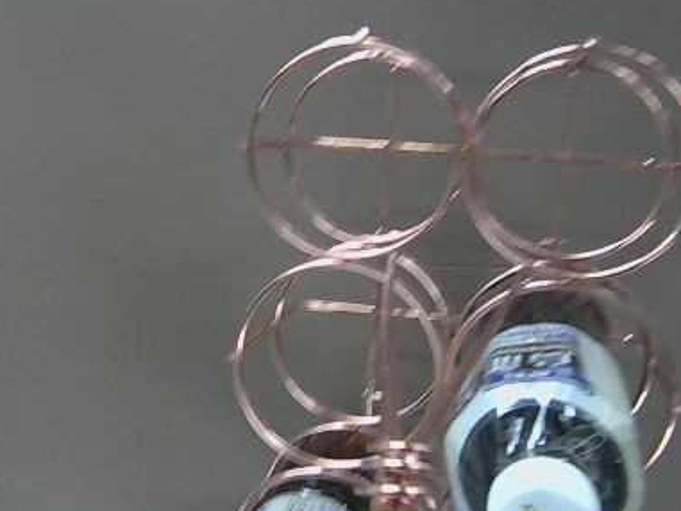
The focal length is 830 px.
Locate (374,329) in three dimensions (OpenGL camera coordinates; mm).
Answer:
(19, -41, -464)

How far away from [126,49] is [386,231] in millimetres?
184

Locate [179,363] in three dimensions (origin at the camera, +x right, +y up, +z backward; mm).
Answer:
(-92, -62, -474)

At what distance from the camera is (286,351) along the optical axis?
469mm

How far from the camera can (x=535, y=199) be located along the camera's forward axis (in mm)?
457

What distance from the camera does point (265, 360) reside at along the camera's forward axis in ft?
1.54

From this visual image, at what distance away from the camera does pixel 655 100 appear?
0.45 metres

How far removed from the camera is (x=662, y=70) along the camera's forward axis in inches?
17.75

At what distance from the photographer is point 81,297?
1.567 feet

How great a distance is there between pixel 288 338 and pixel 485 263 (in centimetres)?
11.7

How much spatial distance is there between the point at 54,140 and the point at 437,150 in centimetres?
22.1

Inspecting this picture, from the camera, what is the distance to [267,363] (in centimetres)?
47.1

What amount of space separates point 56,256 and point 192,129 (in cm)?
10.9

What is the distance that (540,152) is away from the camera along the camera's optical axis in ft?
1.50

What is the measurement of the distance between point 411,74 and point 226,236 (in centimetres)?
13.9

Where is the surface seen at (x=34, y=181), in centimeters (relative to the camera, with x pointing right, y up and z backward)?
(-17.9, 4.3, -47.8)

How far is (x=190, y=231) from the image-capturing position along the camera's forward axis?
47.2 centimetres

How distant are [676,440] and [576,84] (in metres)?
0.20
